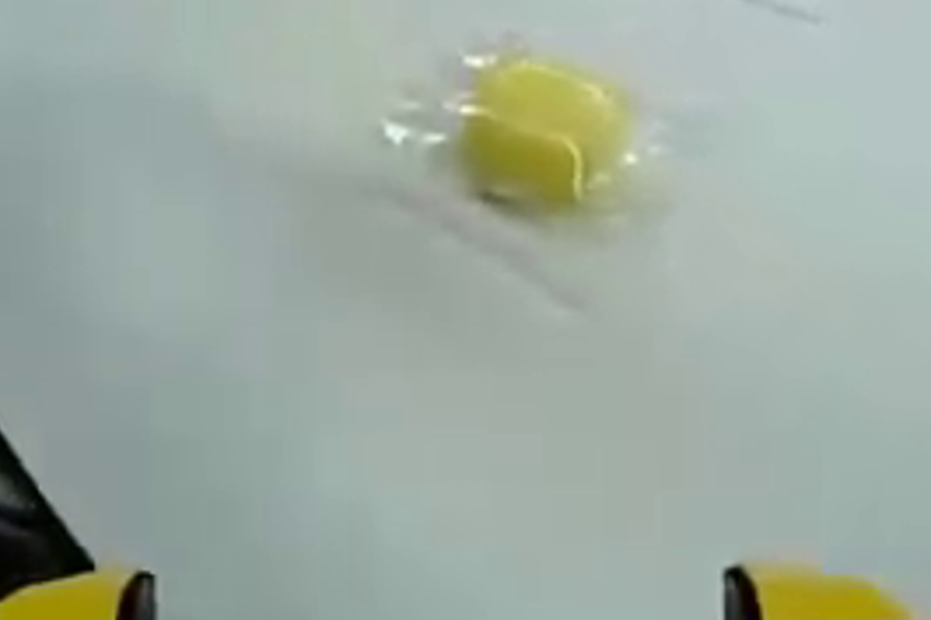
What's the actual width across the round yellow block at column 544, row 127? 7.1 centimeters
